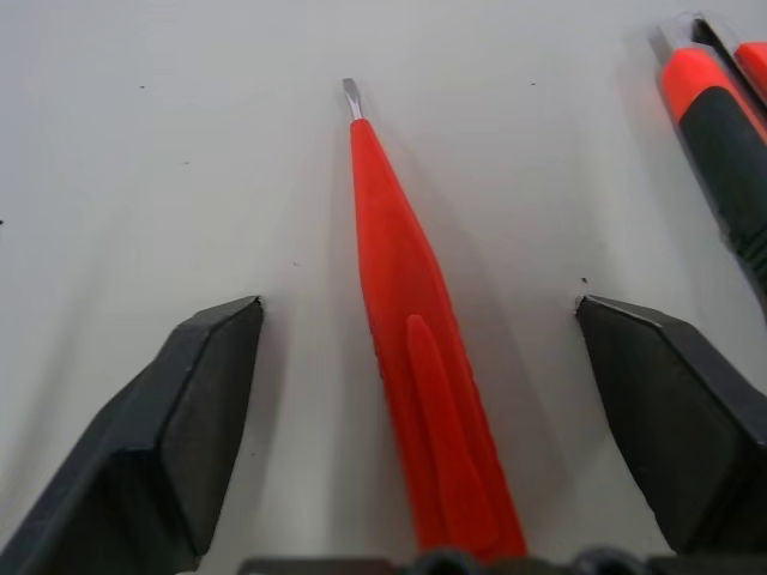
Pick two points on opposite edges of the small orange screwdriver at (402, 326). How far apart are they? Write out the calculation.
Actual span ≈ 1.7 cm
Opposite edges: (371, 334), (453, 314)
Apparent span = √((453 - 371)² + (334 - 314)²) = 84 px
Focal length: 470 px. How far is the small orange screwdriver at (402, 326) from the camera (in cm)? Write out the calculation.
Depth = focal length · actual span / apparent span = 470 · 1.7 / 84 = 9.5 cm
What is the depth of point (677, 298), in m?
0.099
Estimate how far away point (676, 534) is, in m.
0.068
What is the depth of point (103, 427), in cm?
6.1
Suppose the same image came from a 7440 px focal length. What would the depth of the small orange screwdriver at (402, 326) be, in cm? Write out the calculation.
Depth = focal length · actual span / apparent span = 7440 · 1.7 / 84 = 150.6 cm
